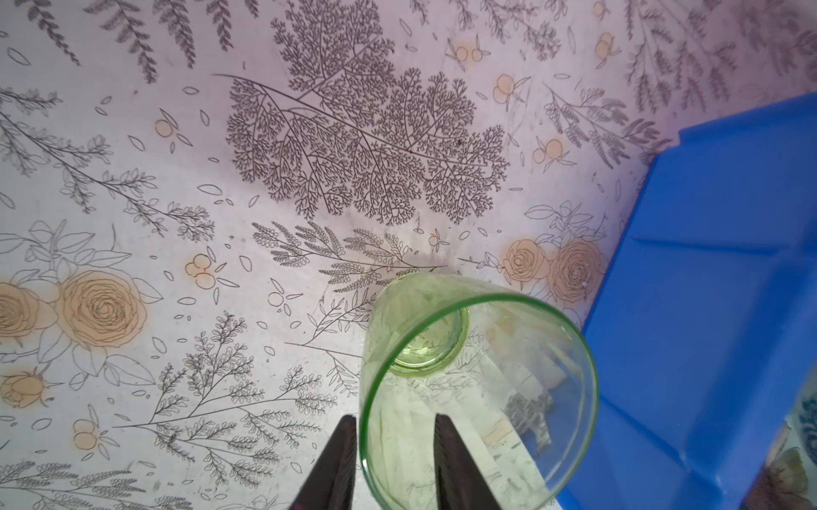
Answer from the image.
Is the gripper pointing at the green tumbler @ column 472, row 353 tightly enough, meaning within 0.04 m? No.
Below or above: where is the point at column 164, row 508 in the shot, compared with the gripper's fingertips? Below.
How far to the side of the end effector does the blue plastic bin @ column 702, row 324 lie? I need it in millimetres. 144 mm to the right.
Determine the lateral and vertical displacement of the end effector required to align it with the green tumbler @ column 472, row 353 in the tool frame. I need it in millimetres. 52 mm to the right; 45 mm down.
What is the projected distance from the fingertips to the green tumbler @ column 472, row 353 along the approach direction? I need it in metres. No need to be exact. 0.08 m.
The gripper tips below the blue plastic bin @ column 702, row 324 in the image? Yes.
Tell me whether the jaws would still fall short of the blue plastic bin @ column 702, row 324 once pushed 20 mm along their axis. Yes.
